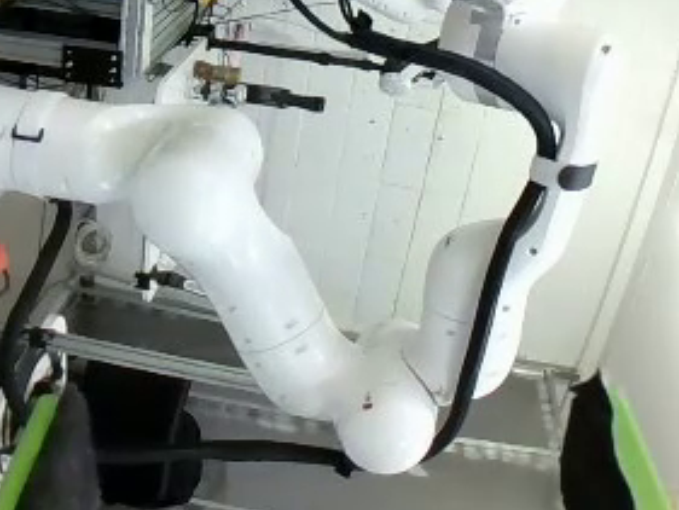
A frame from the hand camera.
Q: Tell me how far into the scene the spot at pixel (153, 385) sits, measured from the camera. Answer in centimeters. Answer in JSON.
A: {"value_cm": 278.0}
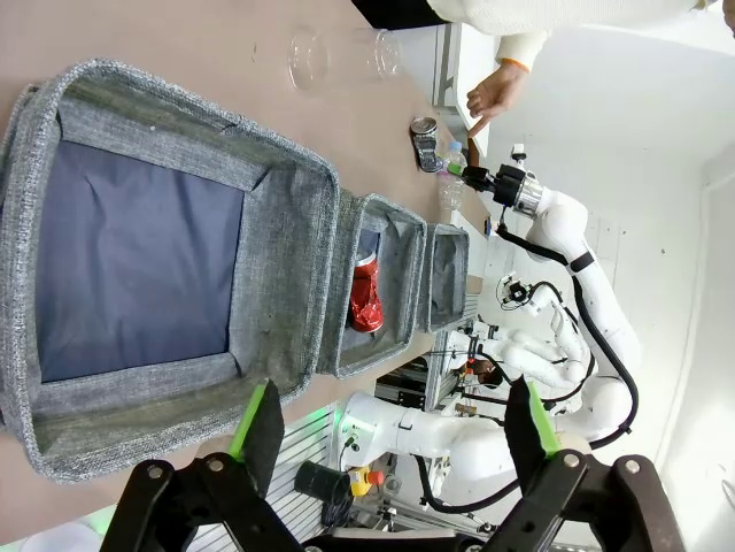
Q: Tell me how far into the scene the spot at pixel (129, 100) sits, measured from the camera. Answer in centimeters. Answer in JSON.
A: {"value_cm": 20.9}
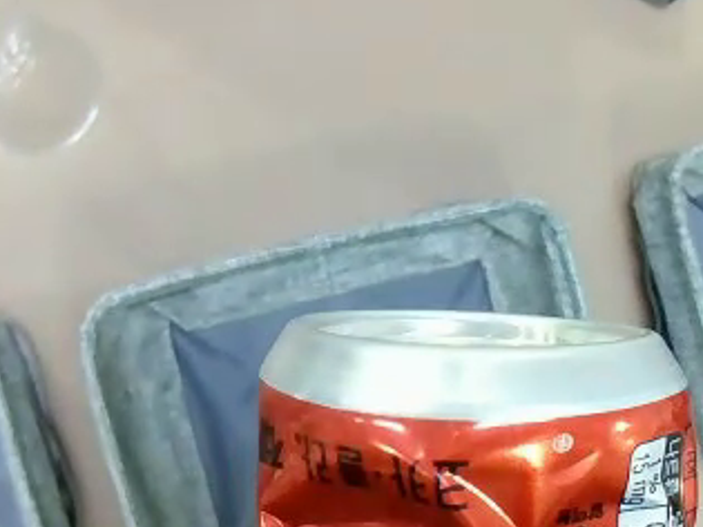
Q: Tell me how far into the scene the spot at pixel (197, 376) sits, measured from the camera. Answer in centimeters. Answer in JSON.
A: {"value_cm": 50.6}
